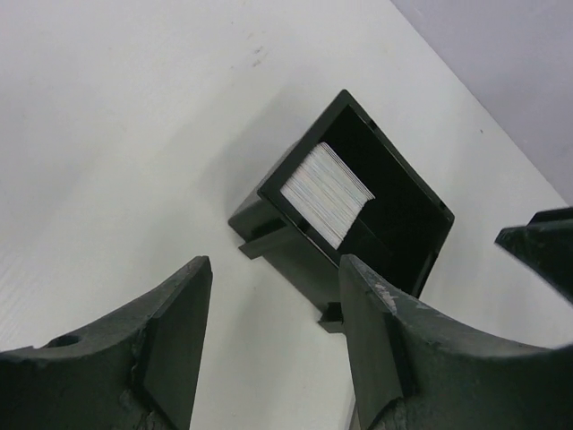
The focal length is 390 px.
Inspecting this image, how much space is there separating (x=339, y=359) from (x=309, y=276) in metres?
0.088

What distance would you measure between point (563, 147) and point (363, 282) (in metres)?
0.601

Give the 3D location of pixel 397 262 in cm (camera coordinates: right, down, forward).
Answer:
(10.3, 4.5, 36.1)

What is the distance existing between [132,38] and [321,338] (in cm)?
27.7

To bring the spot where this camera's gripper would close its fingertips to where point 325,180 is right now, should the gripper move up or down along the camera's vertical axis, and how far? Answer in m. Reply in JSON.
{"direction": "up", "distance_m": 0.042}

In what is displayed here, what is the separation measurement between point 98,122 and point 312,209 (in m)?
0.156

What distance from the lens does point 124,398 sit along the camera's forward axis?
0.064 meters

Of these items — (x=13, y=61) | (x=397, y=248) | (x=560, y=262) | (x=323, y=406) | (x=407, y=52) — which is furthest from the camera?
(x=407, y=52)

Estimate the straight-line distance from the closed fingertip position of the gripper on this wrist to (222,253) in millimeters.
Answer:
142

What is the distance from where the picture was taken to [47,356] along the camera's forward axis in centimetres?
5.7

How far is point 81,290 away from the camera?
228 millimetres

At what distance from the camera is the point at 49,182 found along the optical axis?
23.4 centimetres

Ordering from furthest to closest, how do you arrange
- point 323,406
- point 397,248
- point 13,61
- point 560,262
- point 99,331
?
point 397,248
point 323,406
point 13,61
point 560,262
point 99,331

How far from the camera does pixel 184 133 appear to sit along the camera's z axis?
0.294 meters

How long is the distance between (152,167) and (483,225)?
1.324 feet

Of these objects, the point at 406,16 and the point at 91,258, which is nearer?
the point at 91,258

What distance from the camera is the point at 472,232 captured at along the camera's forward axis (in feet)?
1.530

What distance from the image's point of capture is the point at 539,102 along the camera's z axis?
1.737ft

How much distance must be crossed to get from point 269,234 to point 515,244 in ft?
0.500

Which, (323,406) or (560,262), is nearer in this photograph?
(560,262)

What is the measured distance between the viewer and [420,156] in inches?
17.73

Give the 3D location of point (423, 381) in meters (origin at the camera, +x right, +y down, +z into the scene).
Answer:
(0.023, 0.028, 0.065)

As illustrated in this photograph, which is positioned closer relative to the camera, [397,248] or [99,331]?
[99,331]

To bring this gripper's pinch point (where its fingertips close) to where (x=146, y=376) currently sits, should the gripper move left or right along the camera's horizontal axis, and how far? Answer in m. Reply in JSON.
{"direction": "left", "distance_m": 0.023}

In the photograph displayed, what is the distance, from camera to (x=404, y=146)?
0.438 m

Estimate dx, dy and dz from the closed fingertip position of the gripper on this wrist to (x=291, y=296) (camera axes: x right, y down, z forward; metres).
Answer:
(0.008, 0.046, 0.157)

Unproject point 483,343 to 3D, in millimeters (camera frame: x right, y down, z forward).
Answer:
(34, 22, 67)
